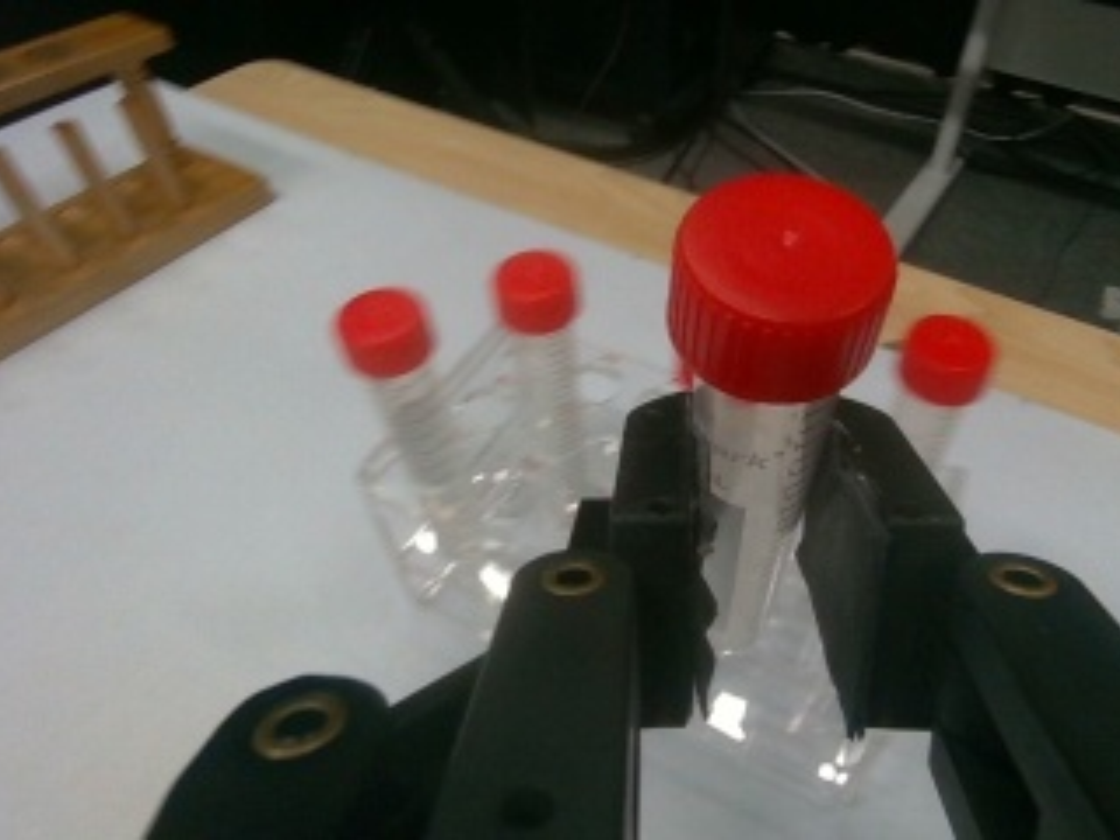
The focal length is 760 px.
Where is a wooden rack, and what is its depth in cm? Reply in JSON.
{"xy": [22, 278], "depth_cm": 34.5}
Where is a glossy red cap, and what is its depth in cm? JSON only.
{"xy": [386, 341], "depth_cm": 16.8}
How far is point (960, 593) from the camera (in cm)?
7.0
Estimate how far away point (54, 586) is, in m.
0.262
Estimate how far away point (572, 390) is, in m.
0.205
